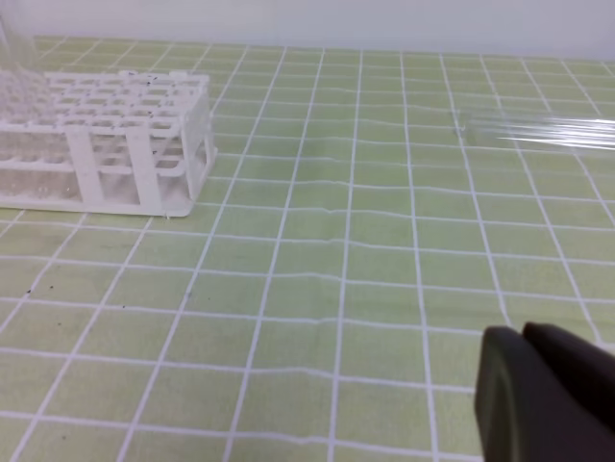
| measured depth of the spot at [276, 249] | 39.4 cm. |
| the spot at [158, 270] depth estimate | 37.6 cm. |
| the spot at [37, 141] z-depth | 40.2 cm. |
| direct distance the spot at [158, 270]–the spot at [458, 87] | 41.5 cm. |
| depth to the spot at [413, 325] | 33.7 cm. |
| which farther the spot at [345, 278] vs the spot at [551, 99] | The spot at [551, 99]. |
